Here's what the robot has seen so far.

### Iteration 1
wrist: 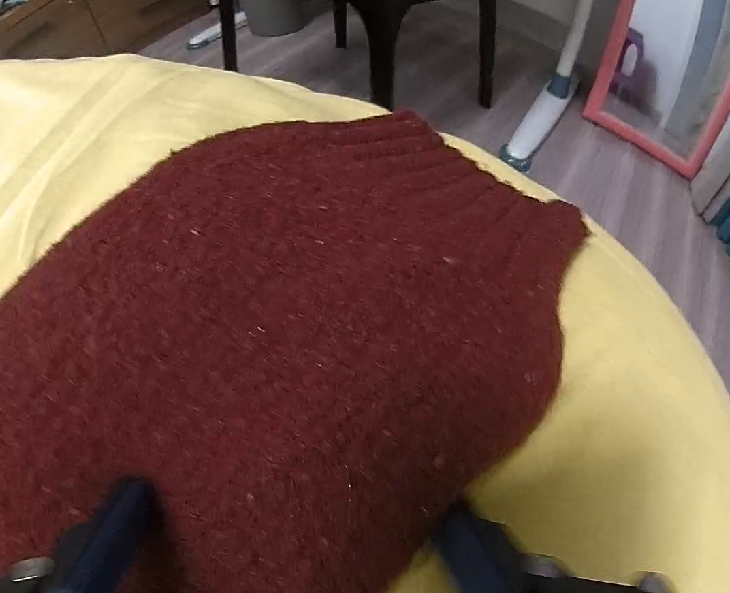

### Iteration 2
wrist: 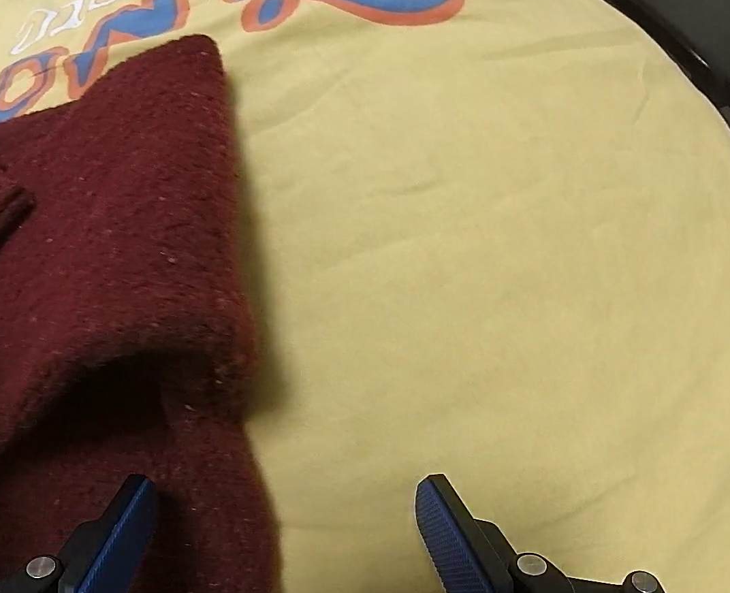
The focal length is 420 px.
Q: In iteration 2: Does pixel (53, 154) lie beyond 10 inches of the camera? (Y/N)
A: N
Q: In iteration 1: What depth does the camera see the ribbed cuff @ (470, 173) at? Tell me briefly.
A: It's about 6.6 inches away.
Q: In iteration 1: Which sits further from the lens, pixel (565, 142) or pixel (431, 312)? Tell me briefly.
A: Pixel (565, 142), I'd say.
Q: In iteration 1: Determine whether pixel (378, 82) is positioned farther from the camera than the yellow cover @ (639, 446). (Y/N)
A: Y
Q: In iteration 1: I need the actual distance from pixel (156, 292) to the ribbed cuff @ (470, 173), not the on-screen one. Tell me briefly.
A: Roughly 5.1 inches.
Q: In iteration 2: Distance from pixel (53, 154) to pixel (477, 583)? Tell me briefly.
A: Best guess: 8.5 inches.
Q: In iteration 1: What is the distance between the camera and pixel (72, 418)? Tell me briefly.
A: Approximately 3.7 inches.
